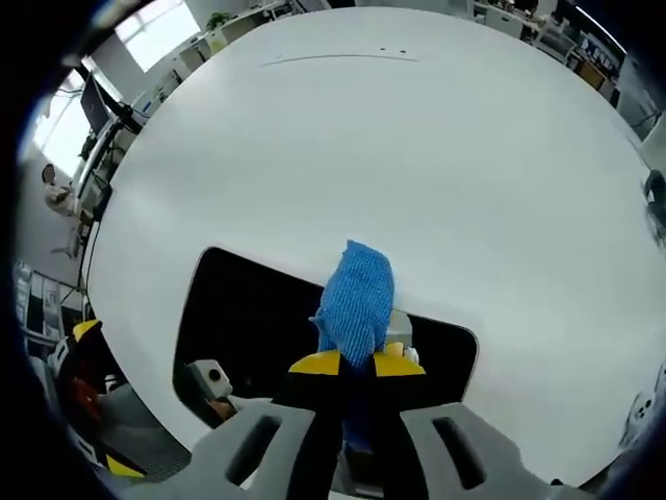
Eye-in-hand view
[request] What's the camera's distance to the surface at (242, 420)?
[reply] roughly 4.6 centimeters
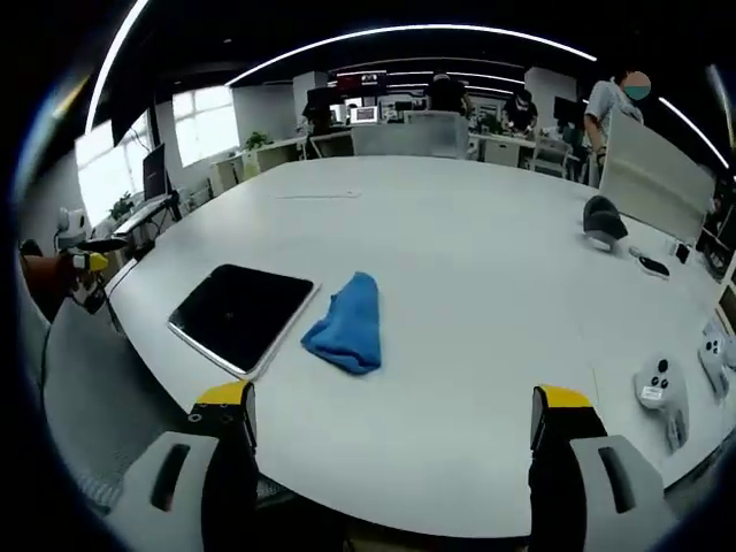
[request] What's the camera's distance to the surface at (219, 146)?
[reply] roughly 343.8 centimeters
